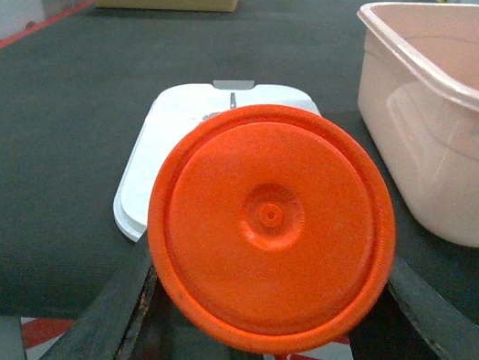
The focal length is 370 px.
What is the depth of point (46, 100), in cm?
57.4
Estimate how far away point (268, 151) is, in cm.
6.8
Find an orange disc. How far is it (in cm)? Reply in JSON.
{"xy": [272, 218], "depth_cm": 6.8}
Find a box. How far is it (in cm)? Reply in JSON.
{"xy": [433, 92], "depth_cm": 27.0}
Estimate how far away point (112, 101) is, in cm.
57.5
